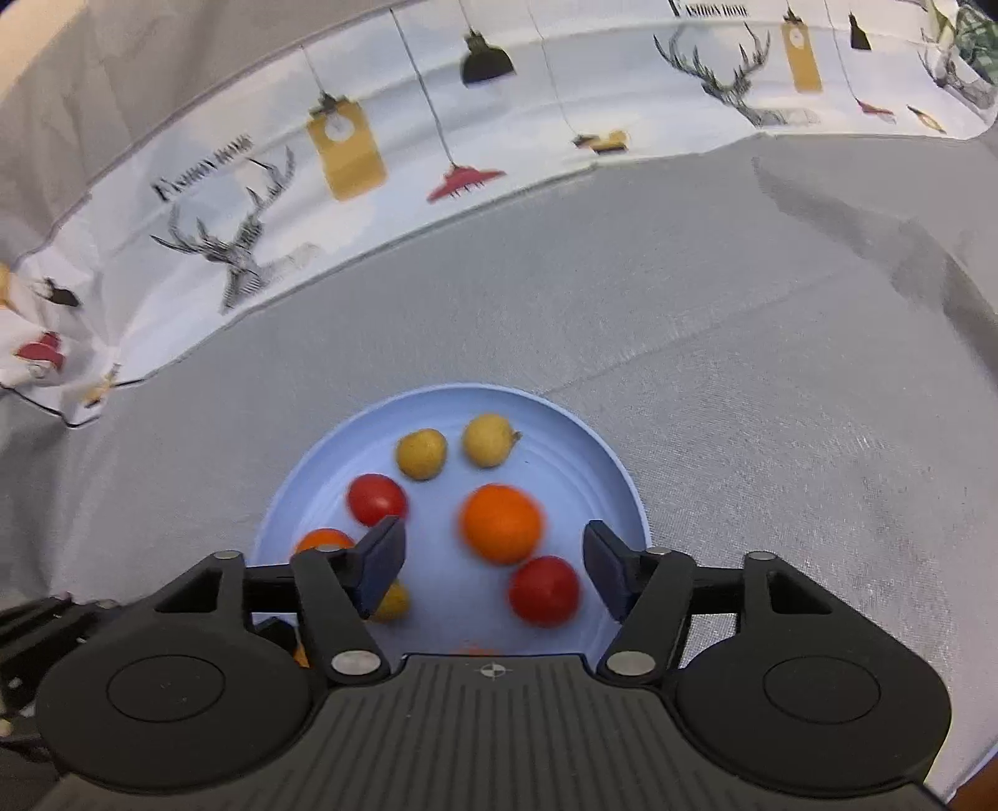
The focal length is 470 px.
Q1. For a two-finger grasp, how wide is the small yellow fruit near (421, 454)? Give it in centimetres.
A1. 2.8 centimetres.

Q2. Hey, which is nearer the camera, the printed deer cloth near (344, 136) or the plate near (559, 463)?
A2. The plate.

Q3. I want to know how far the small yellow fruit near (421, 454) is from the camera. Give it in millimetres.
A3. 240 millimetres.

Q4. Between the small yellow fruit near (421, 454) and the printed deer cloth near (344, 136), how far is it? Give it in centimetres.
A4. 38.8 centimetres.

